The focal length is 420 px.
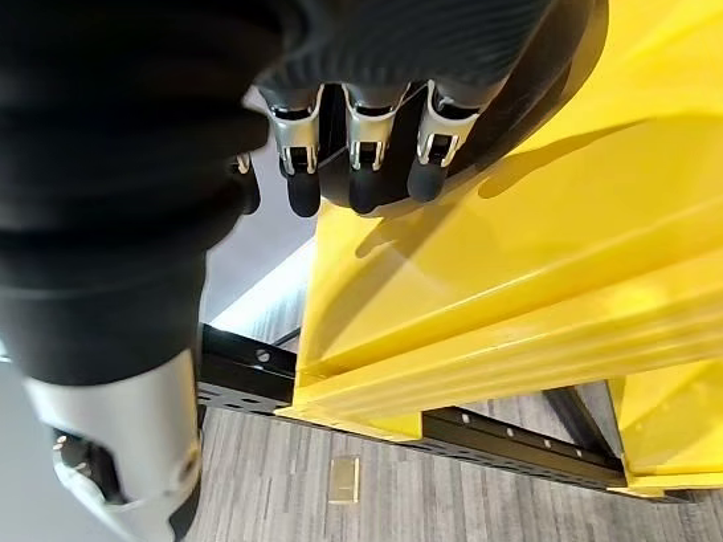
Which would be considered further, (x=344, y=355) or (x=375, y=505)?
(x=375, y=505)

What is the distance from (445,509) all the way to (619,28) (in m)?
0.865

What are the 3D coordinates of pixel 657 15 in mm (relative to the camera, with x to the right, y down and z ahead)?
(99, -85, 145)

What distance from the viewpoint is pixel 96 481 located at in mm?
77

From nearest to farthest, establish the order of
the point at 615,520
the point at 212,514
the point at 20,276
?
1. the point at 20,276
2. the point at 615,520
3. the point at 212,514

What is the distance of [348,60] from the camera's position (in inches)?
3.06

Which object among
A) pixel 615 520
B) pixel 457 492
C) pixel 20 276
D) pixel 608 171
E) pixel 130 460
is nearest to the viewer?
pixel 20 276

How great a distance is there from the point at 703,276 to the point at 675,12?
0.093m

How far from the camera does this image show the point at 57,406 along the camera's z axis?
67 millimetres

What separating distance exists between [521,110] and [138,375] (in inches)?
6.20

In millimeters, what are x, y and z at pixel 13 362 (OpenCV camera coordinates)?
(-55, 14, 63)

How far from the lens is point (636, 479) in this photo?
449mm

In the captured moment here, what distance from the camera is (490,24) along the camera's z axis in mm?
75

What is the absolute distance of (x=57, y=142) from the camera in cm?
4.6

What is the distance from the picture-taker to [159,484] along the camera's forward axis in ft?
0.272

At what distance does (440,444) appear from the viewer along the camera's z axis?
31.4cm

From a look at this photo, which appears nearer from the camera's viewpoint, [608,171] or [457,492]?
[608,171]

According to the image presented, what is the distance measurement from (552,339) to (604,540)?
2.245ft

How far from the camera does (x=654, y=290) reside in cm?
11.2

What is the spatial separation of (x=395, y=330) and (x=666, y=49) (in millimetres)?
132

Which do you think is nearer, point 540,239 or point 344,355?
point 540,239

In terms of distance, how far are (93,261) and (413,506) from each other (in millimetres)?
962

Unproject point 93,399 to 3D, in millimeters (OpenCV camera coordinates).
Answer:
(-45, 21, 67)
